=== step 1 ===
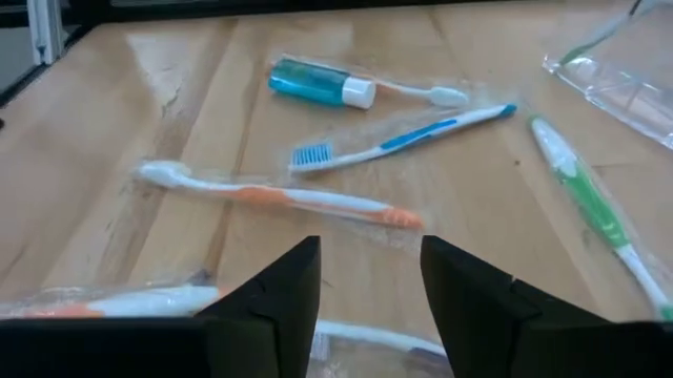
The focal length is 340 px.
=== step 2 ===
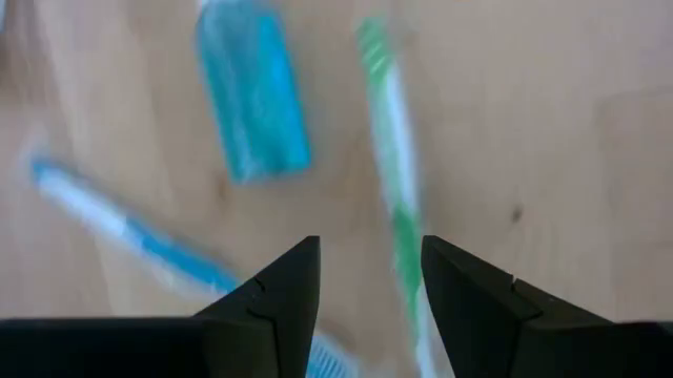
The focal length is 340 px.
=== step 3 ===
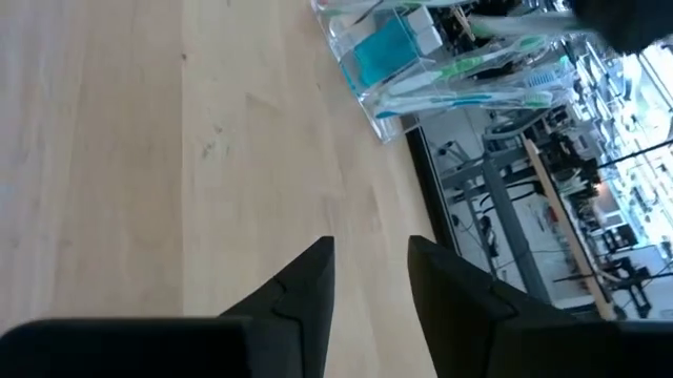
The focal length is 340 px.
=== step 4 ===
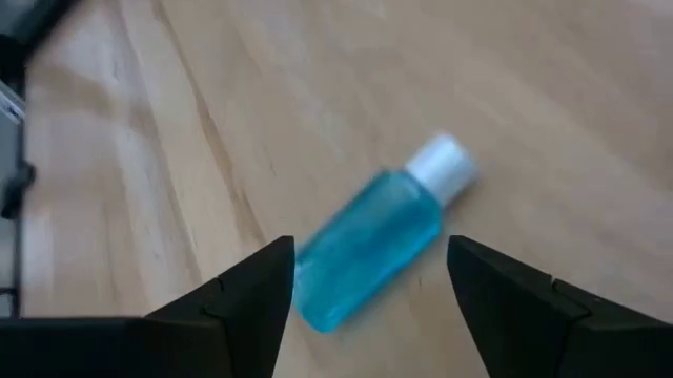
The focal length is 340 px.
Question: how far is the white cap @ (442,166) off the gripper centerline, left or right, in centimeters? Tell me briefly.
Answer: Something like 3.1 cm to the right.

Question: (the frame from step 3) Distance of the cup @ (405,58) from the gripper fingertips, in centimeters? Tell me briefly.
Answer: The cup @ (405,58) is 29.6 cm away.

